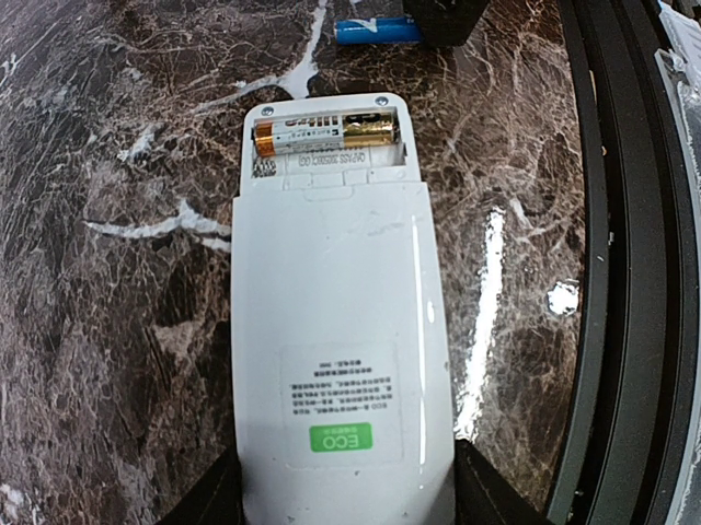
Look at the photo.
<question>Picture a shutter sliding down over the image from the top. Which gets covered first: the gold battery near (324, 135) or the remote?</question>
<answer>the gold battery</answer>
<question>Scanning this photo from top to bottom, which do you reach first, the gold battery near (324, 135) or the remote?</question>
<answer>the gold battery</answer>
